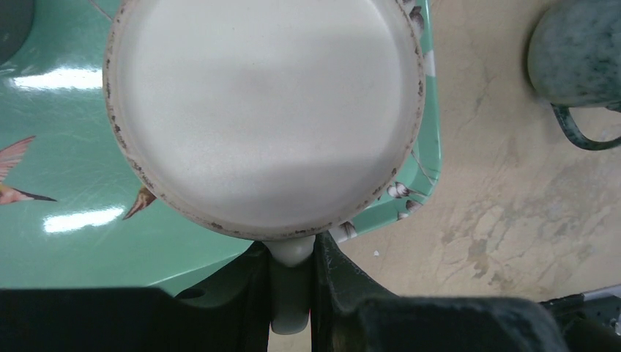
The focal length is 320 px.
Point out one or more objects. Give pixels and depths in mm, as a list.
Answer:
- dark speckled mug (578, 51): 232 mm

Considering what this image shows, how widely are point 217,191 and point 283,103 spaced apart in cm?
3.0

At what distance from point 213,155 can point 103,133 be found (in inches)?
5.75

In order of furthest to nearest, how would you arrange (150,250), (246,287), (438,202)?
(438,202)
(150,250)
(246,287)

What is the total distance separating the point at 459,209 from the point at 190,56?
291 mm

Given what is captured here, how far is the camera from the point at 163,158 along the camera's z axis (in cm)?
8.4

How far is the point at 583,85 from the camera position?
24.0 cm

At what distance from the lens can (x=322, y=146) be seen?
8.7 centimetres

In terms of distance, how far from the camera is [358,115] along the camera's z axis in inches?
3.37

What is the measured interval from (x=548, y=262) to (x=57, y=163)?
48.4 cm

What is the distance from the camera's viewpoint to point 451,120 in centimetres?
27.8

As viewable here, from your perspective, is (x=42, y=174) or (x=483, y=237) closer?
(x=42, y=174)

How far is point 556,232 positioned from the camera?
0.366m

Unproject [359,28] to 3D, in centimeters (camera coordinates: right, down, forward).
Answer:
(1.2, -4.0, 8.3)

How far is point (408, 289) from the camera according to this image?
0.309 m

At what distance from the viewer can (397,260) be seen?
0.296m

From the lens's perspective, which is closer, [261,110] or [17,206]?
[261,110]

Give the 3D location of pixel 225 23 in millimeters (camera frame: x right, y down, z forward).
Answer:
(-23, -39, 79)
